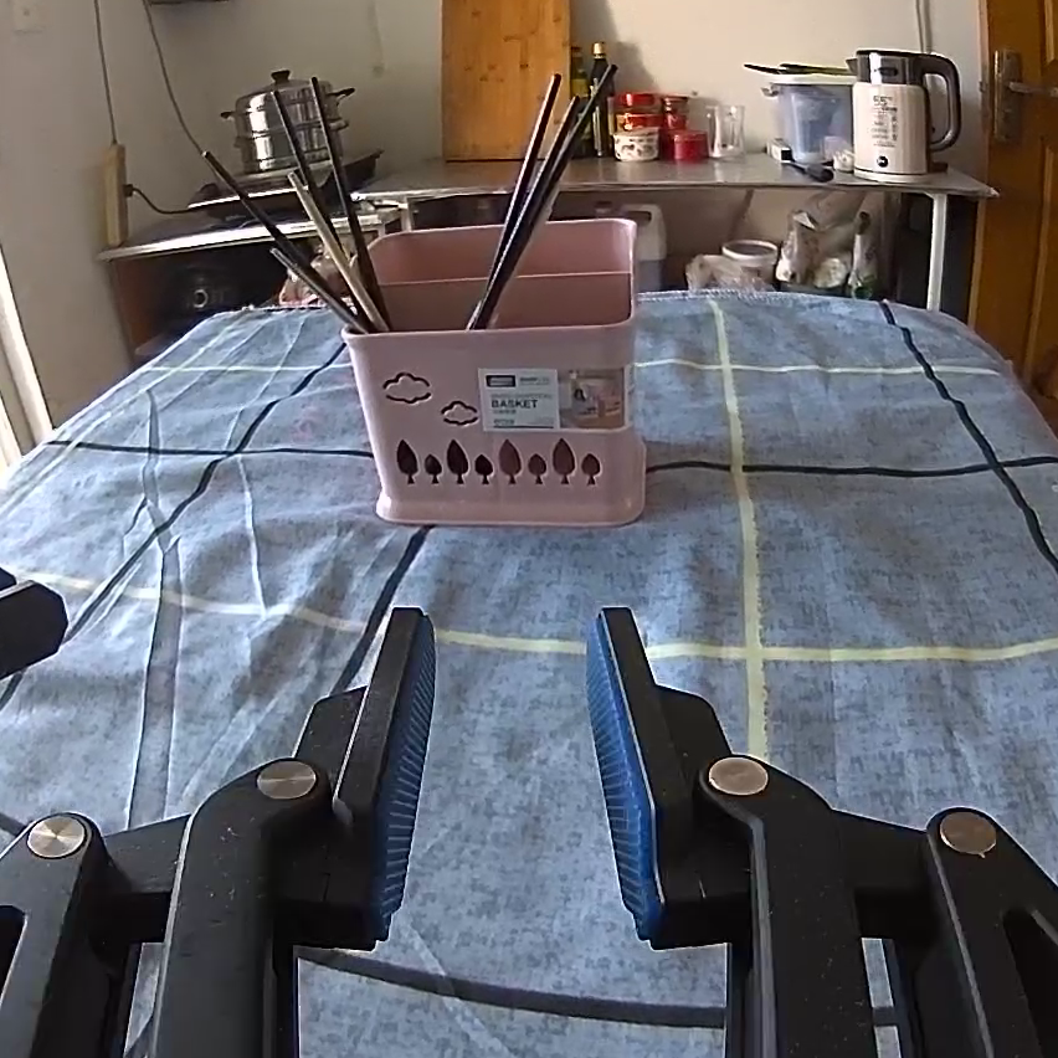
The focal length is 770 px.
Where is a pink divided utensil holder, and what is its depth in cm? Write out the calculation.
Pixel: (506, 422)
Edges: (357, 383), (630, 371)
Size in the image = √((630 − 357)² + (383 − 371)²) = 273 px
Physical size ≈ 13.8 cm
Distance = focal length × physical size / size in the image = 770 × 13.8 / 273 = 38.9 cm
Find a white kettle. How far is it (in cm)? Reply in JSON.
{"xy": [898, 143], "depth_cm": 113.1}
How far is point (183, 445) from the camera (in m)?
0.528
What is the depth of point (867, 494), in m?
0.385
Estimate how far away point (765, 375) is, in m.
0.541
